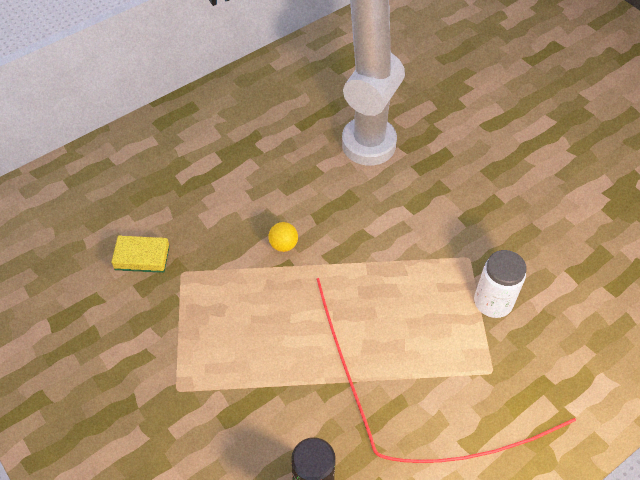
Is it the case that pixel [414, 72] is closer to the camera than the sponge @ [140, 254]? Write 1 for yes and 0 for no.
0
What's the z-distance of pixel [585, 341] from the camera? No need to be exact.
approx. 1.4 m
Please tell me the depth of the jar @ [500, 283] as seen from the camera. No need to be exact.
approx. 1.3 m
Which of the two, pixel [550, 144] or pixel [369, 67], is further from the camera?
pixel [550, 144]
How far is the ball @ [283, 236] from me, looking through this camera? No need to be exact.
approx. 1.5 m
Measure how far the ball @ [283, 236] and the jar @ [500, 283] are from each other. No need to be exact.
approx. 0.4 m
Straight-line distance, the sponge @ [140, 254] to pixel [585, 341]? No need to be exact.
approx. 0.8 m
